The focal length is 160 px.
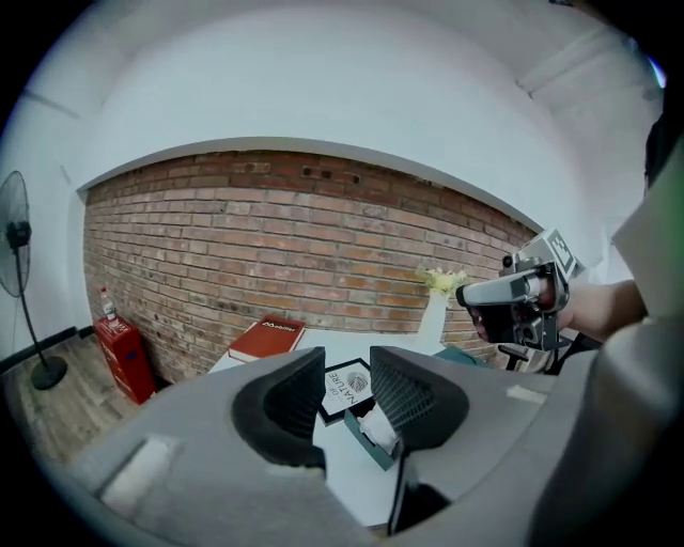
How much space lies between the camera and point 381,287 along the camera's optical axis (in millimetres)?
659

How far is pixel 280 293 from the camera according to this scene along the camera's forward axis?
62.2cm

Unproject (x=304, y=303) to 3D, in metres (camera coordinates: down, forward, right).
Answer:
(0.136, 0.637, -0.165)

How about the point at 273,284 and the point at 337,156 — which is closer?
the point at 337,156

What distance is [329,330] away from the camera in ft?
2.159

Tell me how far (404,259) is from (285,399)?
662 millimetres

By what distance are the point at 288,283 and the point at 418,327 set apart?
2.033ft

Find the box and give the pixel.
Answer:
(374, 452)

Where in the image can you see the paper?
(377,427)

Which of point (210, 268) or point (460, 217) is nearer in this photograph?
point (210, 268)

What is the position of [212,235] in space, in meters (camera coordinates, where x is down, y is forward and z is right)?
(-0.148, 0.564, -0.560)

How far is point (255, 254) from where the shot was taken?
59.4cm

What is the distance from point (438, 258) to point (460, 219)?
22.6cm

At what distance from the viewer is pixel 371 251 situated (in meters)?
0.636

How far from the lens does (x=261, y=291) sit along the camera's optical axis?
614 millimetres

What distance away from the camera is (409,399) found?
68 millimetres

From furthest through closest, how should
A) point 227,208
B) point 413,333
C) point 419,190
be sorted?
1. point 413,333
2. point 419,190
3. point 227,208

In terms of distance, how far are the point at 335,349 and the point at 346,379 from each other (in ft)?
0.499

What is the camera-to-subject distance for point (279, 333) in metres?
0.506
